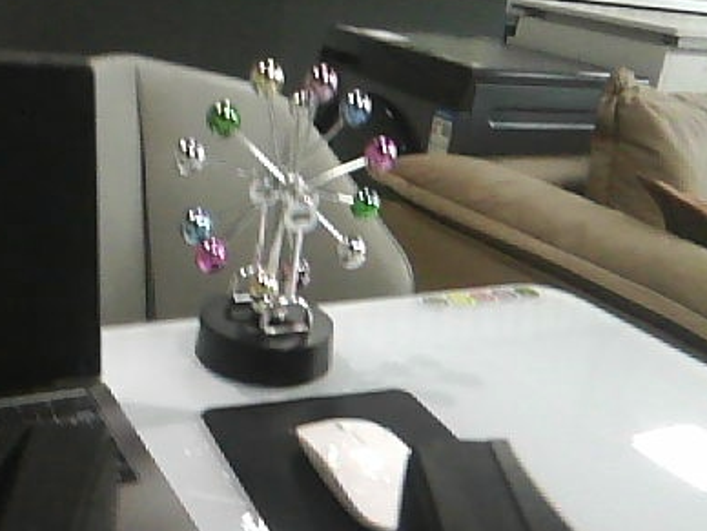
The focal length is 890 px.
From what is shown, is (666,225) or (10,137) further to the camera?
(666,225)

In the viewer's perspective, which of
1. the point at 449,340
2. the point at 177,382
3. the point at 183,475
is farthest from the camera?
the point at 449,340

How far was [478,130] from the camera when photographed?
1932mm

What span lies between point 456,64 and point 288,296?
1.346 metres

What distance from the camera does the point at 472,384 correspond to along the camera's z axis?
2.323ft

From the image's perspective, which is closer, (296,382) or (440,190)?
(296,382)

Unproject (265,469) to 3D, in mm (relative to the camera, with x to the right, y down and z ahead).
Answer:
(-54, 126, 545)

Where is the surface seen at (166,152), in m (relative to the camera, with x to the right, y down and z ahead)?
(-0.192, -0.117, 0.910)

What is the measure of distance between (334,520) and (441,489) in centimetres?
42.5

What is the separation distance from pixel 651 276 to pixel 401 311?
62.2 cm

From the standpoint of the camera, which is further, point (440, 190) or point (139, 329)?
point (440, 190)

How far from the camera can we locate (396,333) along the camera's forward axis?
0.779m

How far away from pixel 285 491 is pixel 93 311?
0.181 metres

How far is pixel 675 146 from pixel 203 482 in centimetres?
145.1

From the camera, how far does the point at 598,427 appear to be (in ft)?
2.206

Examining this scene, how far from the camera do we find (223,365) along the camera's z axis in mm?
656

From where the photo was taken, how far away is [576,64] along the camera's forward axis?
234.7 centimetres

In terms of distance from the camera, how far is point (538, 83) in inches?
78.66

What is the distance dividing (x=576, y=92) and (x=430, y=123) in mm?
361

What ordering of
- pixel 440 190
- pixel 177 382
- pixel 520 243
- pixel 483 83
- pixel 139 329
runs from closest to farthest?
1. pixel 177 382
2. pixel 139 329
3. pixel 520 243
4. pixel 440 190
5. pixel 483 83

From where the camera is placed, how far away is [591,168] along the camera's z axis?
5.978 ft

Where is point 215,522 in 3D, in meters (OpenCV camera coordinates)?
(-0.077, 0.143, 0.491)

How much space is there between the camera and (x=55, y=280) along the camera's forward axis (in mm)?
571
